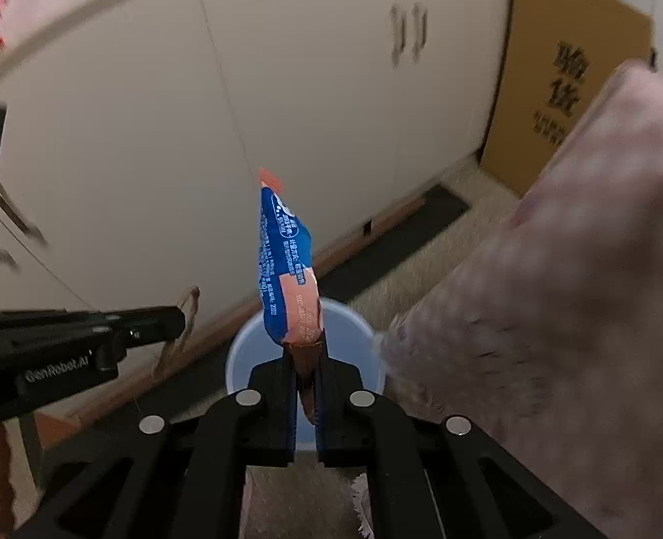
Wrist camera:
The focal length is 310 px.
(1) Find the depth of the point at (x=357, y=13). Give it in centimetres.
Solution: ~39.3 centimetres
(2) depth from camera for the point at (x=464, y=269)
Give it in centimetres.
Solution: ~20.2 centimetres
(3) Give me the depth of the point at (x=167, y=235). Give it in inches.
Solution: ~18.9 inches
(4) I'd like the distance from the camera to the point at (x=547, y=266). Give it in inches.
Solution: ~4.6 inches
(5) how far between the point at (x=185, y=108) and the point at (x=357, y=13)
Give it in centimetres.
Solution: ~33.0 centimetres
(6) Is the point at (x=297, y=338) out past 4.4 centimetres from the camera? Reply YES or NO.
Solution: YES
